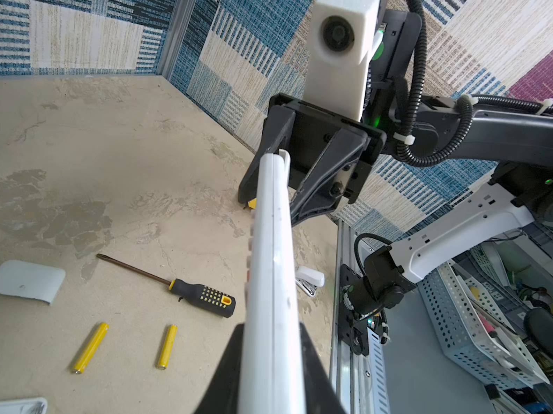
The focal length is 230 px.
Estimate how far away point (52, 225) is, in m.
0.29
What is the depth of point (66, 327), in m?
0.24
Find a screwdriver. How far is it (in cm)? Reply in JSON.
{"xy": [204, 297], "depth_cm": 32.2}
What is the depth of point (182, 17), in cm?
67.1
